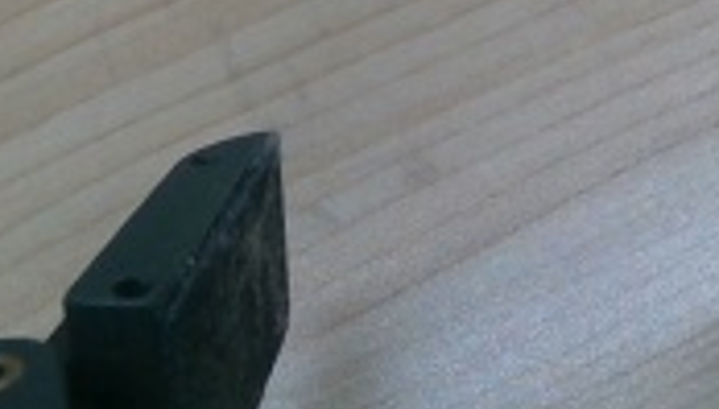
> For pixel <555, 303> and pixel <126, 382>, how much farther from the camera is the first? I need it in cm. Leave out the unit.
5.6
> Is pixel <39, 6> less than 8cm away from where the picture was taken?
no
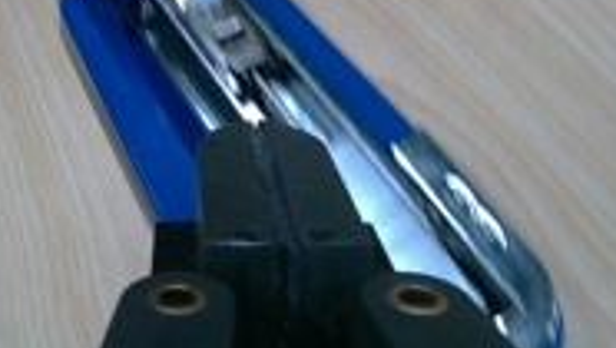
> Is pixel <289, 150> less than 20cm away from where the picture was taken?
yes
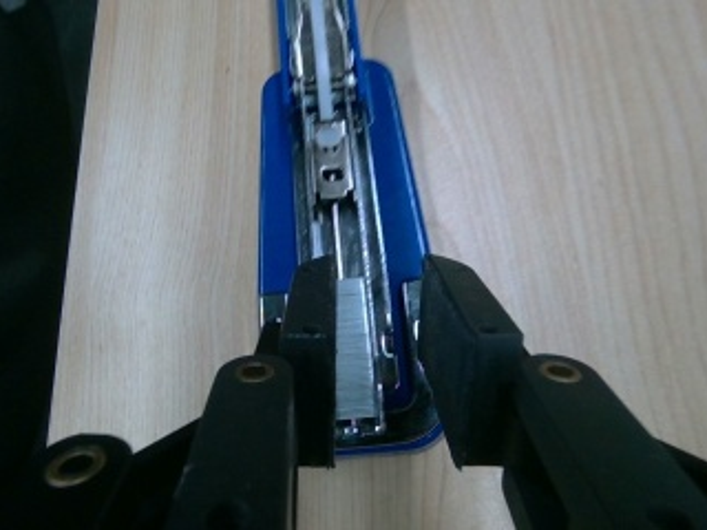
> Is pixel <657, 261> less than 37cm away from where the picture was taken?
yes
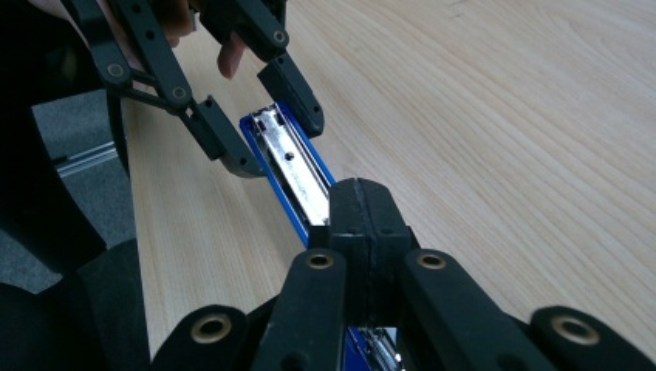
> Is pixel <601, 195> less than 10cm away from where the picture was taken?
no
